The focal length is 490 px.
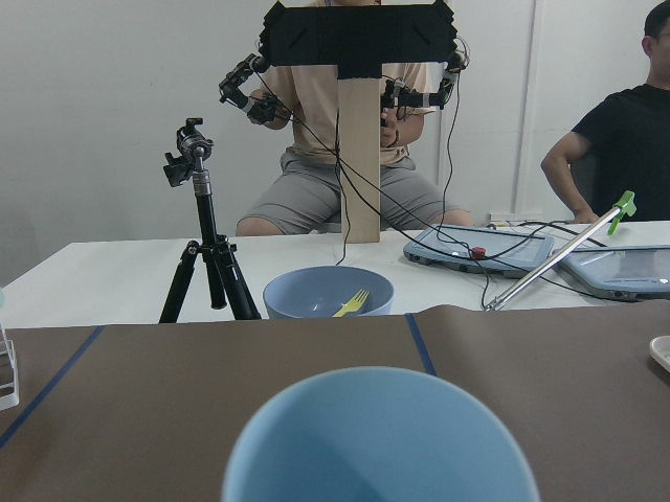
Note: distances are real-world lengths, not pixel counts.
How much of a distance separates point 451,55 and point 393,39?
14.0cm

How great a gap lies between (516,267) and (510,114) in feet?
5.59

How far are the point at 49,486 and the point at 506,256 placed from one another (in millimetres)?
880

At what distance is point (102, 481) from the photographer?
0.38 metres

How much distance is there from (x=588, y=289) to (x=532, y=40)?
1.83 meters

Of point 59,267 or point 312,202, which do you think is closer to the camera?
point 59,267

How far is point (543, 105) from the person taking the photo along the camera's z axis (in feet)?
7.92

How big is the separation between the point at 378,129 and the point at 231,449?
2.860 feet

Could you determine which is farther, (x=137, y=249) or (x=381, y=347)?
(x=137, y=249)

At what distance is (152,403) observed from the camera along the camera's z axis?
0.47 m

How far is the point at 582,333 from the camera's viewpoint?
1.891 feet

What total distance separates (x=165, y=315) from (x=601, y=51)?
249.7 cm

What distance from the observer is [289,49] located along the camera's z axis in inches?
41.98

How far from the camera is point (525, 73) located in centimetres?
236.0

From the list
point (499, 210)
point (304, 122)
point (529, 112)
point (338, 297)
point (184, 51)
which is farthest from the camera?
point (499, 210)

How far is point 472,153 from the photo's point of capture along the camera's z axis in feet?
8.12

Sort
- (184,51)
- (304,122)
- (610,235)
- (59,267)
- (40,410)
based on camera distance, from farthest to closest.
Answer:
(184,51), (304,122), (610,235), (59,267), (40,410)

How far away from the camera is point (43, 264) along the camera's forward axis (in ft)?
3.73

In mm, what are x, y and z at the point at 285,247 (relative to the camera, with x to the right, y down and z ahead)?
(-124, -16, 1201)

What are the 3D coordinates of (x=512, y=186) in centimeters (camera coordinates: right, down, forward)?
(92.5, -35.2, 254.9)

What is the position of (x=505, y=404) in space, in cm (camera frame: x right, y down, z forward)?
(16.0, 14.2, 45.9)

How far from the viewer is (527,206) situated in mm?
2586

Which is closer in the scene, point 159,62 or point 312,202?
point 312,202
